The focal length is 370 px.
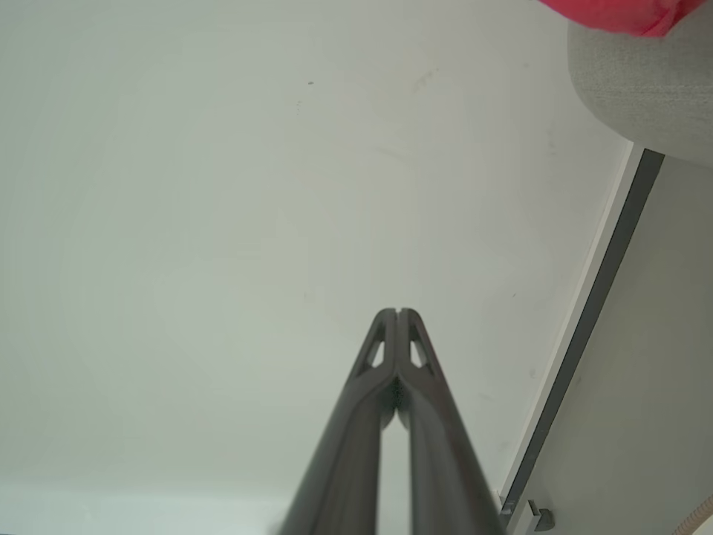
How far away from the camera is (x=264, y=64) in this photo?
55.6 centimetres

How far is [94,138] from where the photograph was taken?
614 mm

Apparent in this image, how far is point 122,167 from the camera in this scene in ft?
2.069

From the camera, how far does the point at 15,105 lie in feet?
1.957

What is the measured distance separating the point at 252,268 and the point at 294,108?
0.935ft

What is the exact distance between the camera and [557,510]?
30.67 inches

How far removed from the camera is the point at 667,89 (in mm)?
207

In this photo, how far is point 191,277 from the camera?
0.710 meters

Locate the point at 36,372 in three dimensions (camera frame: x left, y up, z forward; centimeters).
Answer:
(67.2, -22.2, 80.9)

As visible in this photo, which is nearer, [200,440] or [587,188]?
[587,188]

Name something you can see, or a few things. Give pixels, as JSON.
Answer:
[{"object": "clothing", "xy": [619, 14]}]

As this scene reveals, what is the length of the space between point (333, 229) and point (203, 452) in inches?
26.85

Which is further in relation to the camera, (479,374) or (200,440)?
(200,440)

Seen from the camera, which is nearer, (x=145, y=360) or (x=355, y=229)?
(x=355, y=229)

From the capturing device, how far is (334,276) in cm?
69.6

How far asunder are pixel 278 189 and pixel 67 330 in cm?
52.4

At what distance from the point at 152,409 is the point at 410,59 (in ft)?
2.891

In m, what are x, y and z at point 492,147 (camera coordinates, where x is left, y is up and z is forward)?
(-0.220, 0.196, 0.582)
